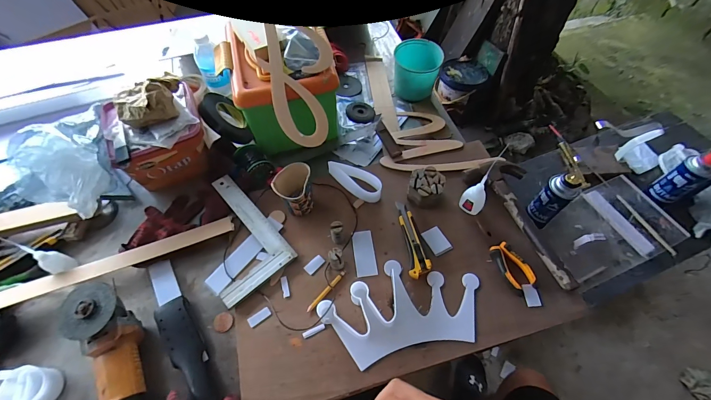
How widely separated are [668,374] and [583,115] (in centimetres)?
113.2

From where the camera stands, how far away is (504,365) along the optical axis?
117.1 cm

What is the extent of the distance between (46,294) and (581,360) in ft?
5.154

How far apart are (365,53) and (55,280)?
3.001 feet

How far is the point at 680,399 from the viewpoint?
3.680 feet

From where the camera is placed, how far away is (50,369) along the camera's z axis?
52.1cm

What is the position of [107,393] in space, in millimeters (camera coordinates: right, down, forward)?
(-365, 285, 473)

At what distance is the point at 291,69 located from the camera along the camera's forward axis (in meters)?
0.640

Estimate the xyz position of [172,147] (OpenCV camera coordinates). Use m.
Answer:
(-0.368, -0.106, 0.645)

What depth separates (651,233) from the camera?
1.954 feet

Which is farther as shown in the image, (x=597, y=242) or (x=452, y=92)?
(x=452, y=92)

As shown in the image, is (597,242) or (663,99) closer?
(597,242)

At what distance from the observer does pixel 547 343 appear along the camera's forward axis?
115.1 cm

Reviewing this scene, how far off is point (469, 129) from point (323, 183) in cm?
113.3

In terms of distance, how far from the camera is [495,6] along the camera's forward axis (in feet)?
4.460

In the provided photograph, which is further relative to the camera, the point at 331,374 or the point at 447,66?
the point at 447,66

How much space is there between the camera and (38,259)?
1.885 feet

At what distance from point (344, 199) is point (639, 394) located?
1.297 meters

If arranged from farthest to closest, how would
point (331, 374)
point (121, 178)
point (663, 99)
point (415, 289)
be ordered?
1. point (663, 99)
2. point (121, 178)
3. point (415, 289)
4. point (331, 374)

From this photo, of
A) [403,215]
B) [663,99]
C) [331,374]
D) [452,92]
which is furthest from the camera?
[663,99]

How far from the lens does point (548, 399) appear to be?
2.063 feet

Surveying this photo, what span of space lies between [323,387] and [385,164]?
451 mm

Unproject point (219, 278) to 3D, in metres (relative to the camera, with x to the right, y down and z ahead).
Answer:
(-0.251, 0.146, 0.595)
